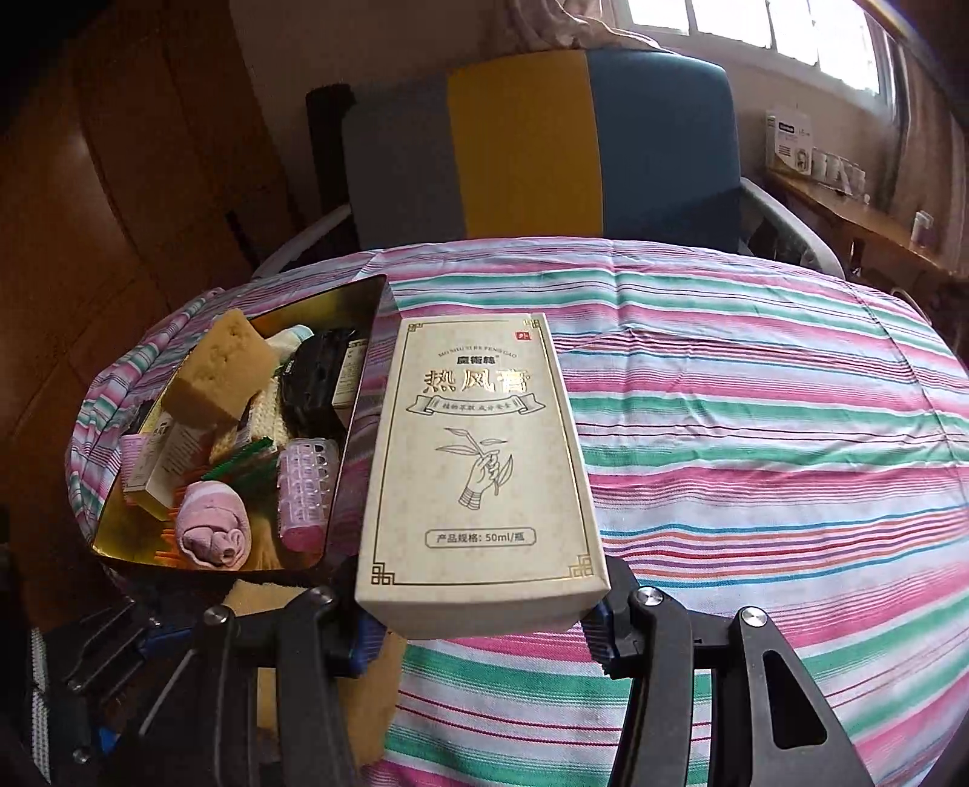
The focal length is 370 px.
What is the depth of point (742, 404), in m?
0.217
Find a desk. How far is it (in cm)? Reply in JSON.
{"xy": [757, 424], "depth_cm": 20.4}
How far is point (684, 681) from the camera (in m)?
0.047
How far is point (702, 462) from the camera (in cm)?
19.5
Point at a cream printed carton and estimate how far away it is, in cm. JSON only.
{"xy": [485, 448], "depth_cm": 8.8}
